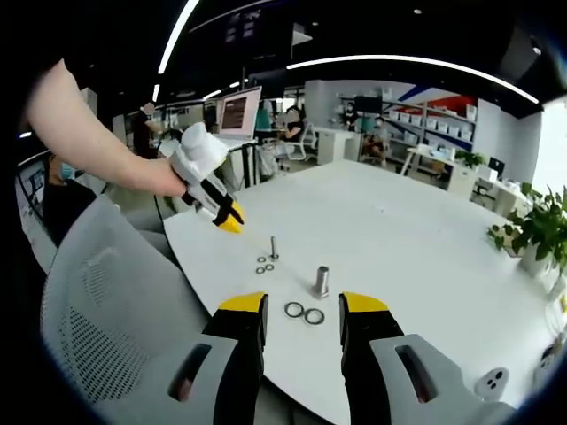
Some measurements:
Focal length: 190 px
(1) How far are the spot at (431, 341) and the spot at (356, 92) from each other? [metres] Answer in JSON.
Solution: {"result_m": 6.14}
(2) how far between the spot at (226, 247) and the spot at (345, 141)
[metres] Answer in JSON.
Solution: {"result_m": 3.74}
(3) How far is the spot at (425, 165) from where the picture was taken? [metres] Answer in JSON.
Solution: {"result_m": 3.88}
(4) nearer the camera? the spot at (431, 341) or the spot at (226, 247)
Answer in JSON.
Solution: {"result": "spot at (431, 341)"}
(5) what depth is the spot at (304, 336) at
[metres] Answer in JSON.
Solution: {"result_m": 0.25}
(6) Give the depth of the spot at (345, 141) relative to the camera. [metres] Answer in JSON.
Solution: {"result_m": 3.62}
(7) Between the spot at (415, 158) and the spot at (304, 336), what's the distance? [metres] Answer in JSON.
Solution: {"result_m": 5.19}
